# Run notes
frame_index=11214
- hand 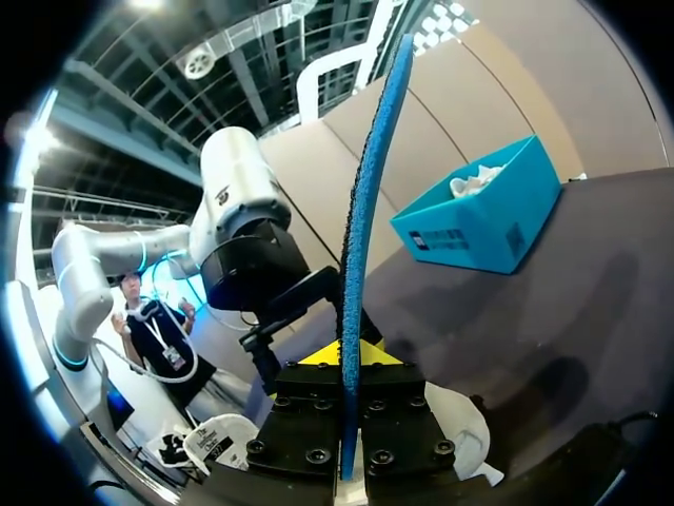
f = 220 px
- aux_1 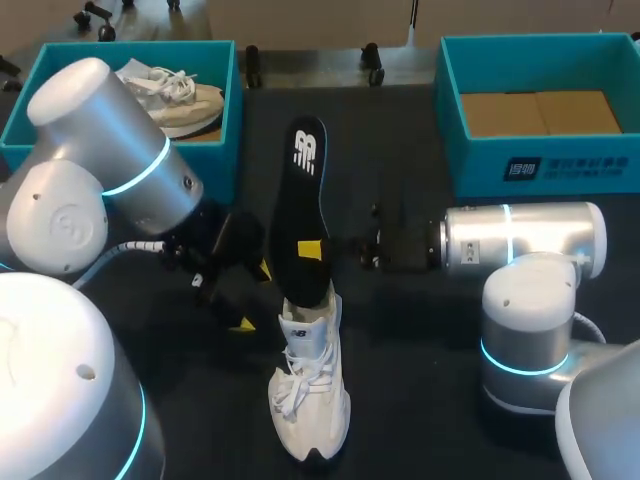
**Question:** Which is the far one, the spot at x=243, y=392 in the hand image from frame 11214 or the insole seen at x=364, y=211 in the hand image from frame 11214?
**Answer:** It would be the spot at x=243, y=392 in the hand image from frame 11214.

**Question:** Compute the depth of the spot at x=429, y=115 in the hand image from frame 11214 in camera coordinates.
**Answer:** It's roughly 153.3 centimetres from the lens.

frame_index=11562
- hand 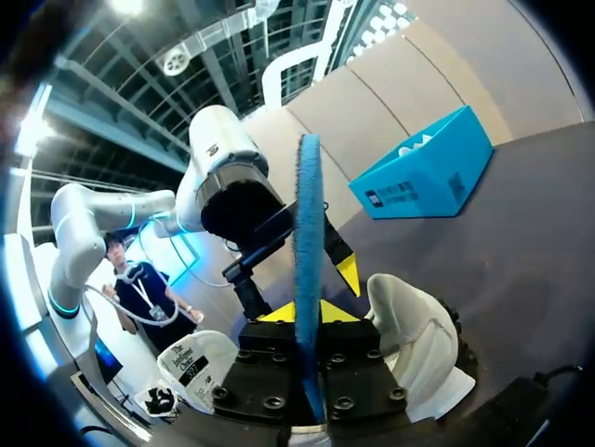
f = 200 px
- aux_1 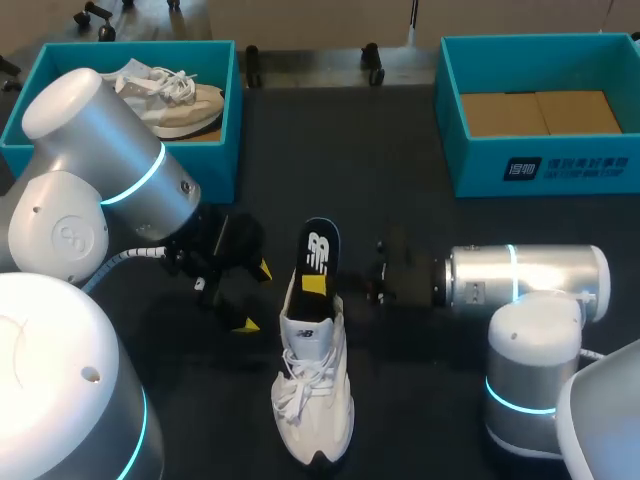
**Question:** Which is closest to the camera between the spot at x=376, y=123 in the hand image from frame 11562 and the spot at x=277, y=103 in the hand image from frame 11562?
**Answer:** The spot at x=376, y=123 in the hand image from frame 11562 is closer.

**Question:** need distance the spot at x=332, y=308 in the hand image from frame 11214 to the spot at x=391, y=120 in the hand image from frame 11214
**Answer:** About 75.6 centimetres, straight-line.

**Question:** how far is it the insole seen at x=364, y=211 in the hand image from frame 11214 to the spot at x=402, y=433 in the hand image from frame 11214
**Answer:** About 7.4 centimetres.

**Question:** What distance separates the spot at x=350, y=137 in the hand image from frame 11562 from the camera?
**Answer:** It's 173.0 centimetres away.

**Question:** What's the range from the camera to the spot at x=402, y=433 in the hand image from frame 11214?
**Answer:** Somewhere near 5.2 centimetres.

